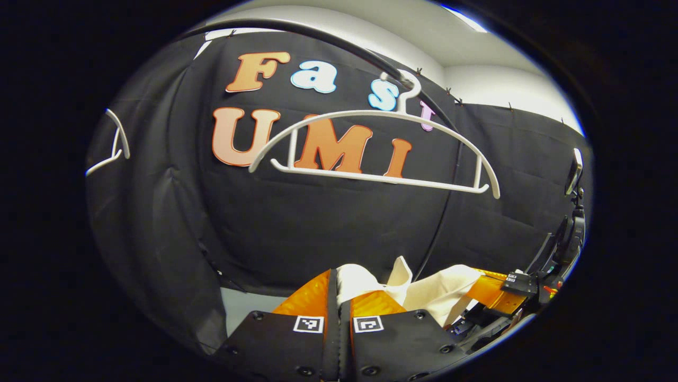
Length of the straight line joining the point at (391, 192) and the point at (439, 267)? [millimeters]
815 mm
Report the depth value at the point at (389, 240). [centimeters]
104.8 cm
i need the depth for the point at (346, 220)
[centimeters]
92.6 cm
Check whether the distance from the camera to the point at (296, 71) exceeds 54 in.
no
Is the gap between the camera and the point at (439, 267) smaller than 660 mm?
no
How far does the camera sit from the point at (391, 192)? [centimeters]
93.0 cm
